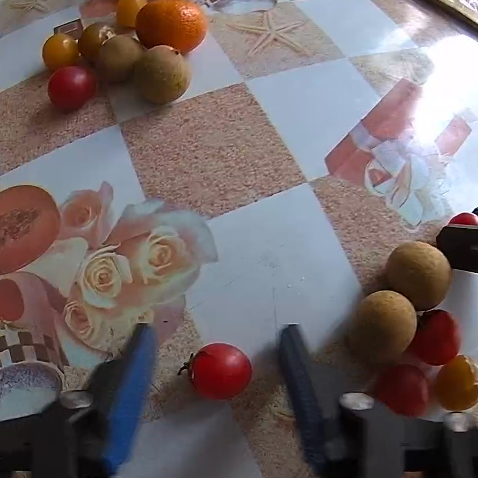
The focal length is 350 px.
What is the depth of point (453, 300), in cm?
13.0
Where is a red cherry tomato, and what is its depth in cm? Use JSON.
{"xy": [218, 369], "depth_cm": 10.9}
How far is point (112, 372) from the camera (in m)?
0.089
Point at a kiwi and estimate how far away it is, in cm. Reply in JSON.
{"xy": [116, 56], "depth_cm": 14.7}
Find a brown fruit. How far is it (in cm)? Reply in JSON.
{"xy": [419, 271], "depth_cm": 11.4}
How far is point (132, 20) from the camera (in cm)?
17.2
